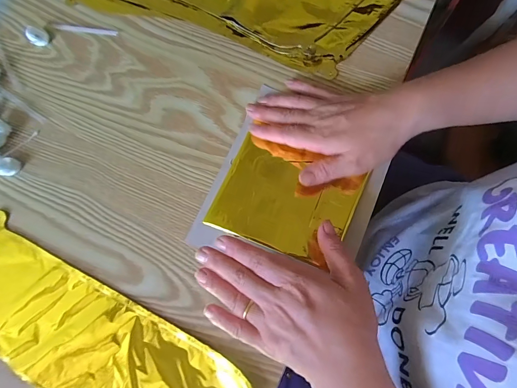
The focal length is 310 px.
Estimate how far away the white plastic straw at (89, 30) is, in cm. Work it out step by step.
Opposite edges: (51, 26), (118, 34)
Real span ~ 8.0 cm
Span in pixels = sqrt((118 - 51)**2 + (34 - 26)**2) = 67 px
Depth = focal length * real span / span in pixels = 310 * 8.0 / 67 = 37.0 cm
